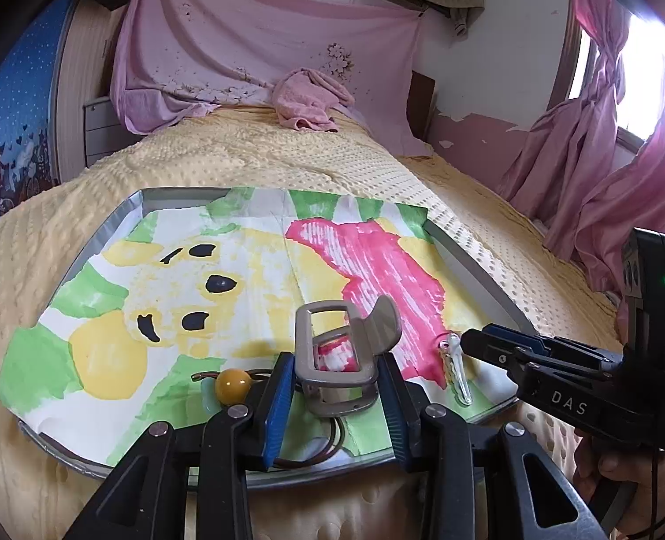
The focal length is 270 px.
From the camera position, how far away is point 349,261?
0.839ft

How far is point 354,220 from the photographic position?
0.30 m

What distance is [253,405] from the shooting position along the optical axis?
0.266 ft

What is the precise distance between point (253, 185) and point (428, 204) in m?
0.32

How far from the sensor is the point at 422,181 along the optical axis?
2.992 ft

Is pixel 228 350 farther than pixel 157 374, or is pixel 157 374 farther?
pixel 228 350

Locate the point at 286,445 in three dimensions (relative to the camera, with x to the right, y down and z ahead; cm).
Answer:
(-2.2, 8.1, 10.7)

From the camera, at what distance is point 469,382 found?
165 millimetres

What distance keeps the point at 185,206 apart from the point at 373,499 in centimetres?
28.3

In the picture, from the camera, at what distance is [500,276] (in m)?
0.32

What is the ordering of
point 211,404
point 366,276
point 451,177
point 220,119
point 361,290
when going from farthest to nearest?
point 451,177 > point 220,119 > point 366,276 > point 361,290 > point 211,404

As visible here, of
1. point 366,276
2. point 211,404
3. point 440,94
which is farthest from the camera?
point 440,94

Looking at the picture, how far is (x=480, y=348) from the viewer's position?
0.516 ft

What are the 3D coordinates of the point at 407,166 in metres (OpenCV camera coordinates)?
(0.312, -0.442, 1.058)

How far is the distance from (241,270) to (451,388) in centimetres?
17.7

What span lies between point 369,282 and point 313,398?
135 mm

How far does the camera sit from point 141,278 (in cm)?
16.5

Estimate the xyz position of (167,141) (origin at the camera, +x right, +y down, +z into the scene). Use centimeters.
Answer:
(-38.2, -30.8, 49.7)

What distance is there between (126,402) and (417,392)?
0.14 m

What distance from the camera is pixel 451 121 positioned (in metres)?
1.35

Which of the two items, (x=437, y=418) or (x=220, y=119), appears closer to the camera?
(x=437, y=418)

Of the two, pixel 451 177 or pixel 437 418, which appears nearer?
pixel 437 418

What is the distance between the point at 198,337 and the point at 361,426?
0.10 meters
